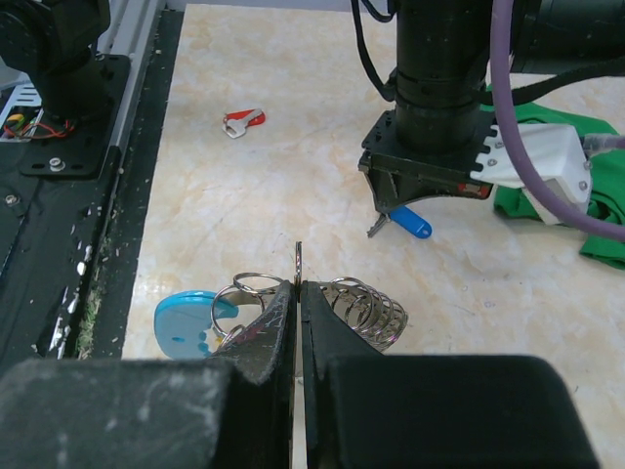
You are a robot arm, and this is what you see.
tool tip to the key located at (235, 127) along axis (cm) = 29
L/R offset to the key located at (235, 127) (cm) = left 8
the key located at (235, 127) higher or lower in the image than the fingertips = higher
